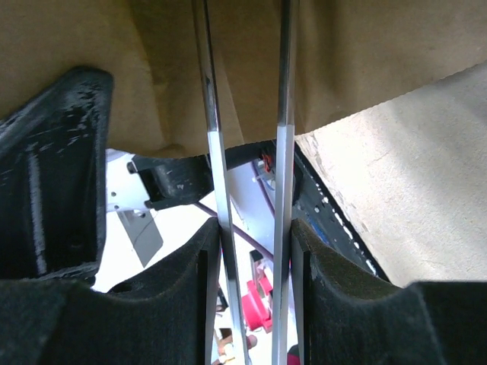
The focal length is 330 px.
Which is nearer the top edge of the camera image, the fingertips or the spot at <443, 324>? the fingertips
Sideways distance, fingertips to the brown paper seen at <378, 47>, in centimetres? right: 4.5 centimetres
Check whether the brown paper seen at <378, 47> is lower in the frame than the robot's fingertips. no
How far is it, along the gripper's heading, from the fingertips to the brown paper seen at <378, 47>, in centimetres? approximately 3.4 centimetres
